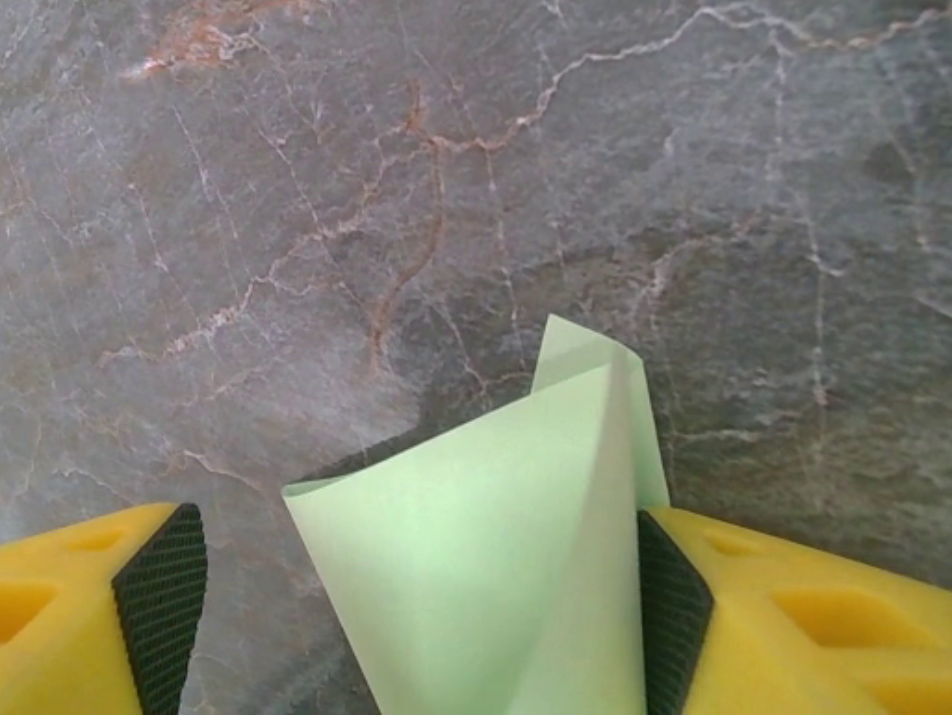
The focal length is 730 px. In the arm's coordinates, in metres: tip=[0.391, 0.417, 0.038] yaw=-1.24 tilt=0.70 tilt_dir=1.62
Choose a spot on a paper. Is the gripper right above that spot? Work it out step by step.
Paper: pixel (476, 561)
Going straight down, the gripper lands at: (482, 483)
Error right in the picture ≈ 0.000 m
Error up in the picture ≈ -0.013 m
Picture right, in the arm's axes = (cos(yaw), sin(yaw)) = (cos(-1.24), sin(-1.24)) = (0.325, -0.946)
Picture up, in the arm's axes = (-sin(yaw), cos(yaw)) = (0.946, 0.325)
Move = error right × picture right + error up × picture up = 0.000 × (0.325, -0.946) + (-0.013) × (0.946, 0.325) = (-0.012, -0.004) m
Target = tip + move = (0.391, 0.417) + (-0.012, -0.004) = (0.379, 0.413) m
Distance to move = √((-0.012)² + (-0.004)²) = 0.013 m
Lined up (within 0.02 m)? 0.013 < 0.02, so yes
